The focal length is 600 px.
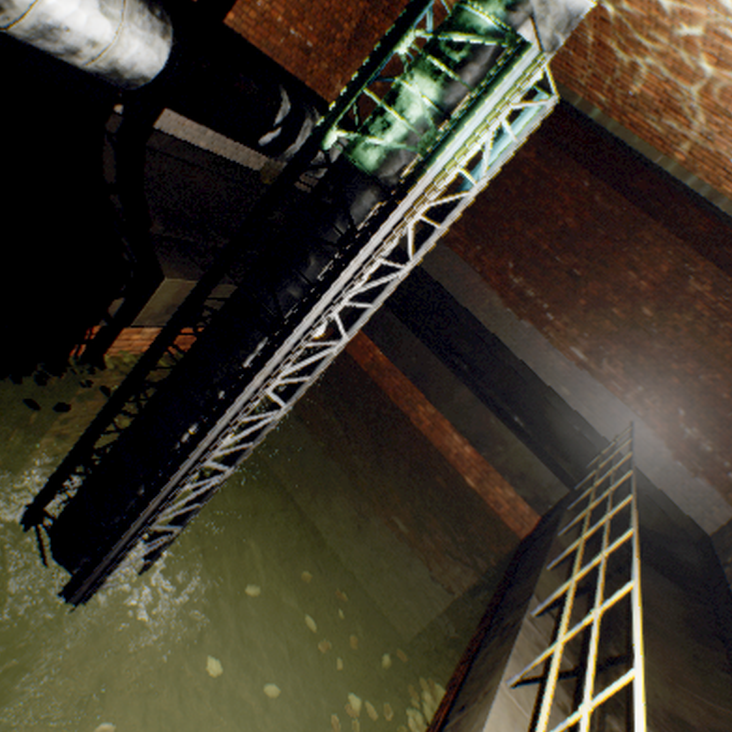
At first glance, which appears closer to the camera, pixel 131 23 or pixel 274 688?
pixel 131 23

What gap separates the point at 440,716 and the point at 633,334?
8.59m

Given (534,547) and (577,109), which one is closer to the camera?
(577,109)

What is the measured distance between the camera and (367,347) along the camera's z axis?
11861 mm

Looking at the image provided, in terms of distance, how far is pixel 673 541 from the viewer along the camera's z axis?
1139 centimetres

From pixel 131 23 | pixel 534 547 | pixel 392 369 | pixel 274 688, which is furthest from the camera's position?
pixel 392 369

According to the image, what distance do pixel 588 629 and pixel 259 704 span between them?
16.8 feet

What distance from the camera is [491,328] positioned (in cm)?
1315

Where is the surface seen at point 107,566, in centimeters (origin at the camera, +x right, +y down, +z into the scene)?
(-175, 131, 413)

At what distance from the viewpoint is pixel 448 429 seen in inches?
447

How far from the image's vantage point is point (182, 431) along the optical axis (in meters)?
3.93

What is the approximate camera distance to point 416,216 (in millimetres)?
3239

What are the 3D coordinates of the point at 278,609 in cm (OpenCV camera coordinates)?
(-161, 423, 1125)

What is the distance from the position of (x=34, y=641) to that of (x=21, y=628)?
1.16ft

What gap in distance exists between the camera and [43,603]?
4.30 m

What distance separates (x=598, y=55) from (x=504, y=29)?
4416mm

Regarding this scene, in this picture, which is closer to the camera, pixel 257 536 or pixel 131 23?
pixel 131 23

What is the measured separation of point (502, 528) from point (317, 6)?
897cm

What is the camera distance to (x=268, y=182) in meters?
9.73

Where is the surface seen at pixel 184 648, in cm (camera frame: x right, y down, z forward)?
(-276, 415, 945)

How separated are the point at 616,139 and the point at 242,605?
9.39 meters

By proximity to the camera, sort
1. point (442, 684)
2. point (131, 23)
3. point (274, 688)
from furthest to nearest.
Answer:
point (442, 684)
point (274, 688)
point (131, 23)

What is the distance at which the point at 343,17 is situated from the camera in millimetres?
8210
